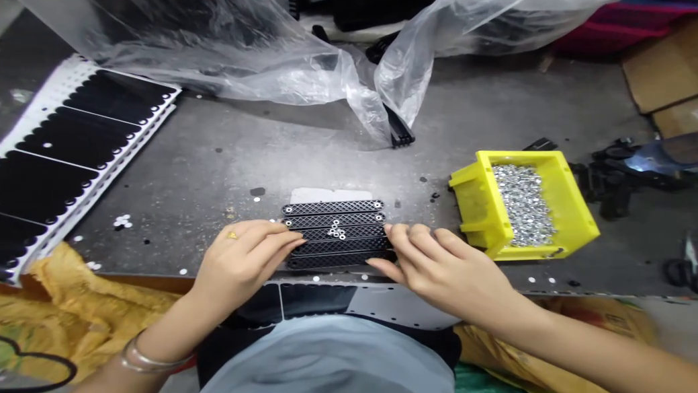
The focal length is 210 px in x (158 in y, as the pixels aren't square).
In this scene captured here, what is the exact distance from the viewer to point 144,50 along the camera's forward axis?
11.73 inches

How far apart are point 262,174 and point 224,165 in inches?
2.35

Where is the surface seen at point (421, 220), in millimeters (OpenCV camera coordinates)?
(104, 46, 330)

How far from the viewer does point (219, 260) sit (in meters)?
0.180

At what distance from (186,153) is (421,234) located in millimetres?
352

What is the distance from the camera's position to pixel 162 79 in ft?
0.962

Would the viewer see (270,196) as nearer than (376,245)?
No

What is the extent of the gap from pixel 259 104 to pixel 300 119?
78mm

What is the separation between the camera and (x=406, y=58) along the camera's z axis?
1.079 ft

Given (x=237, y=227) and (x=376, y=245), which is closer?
(x=237, y=227)

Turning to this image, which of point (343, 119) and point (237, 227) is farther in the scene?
point (343, 119)

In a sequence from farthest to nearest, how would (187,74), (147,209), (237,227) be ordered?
(187,74) > (147,209) > (237,227)

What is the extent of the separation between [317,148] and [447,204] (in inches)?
9.14

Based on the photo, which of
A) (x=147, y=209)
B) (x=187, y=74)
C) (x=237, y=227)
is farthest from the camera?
(x=187, y=74)

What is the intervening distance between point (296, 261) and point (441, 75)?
51.0cm

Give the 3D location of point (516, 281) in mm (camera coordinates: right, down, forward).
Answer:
(232, 158, 330)

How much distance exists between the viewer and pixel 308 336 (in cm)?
29.8

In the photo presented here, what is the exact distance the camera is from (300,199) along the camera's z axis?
1.005ft

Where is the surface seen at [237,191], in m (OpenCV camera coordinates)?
(-0.164, -0.010, 0.294)

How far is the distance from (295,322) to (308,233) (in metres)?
0.212

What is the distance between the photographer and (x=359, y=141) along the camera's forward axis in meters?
0.357

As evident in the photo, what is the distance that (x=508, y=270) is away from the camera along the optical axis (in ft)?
1.102

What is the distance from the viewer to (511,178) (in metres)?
0.320
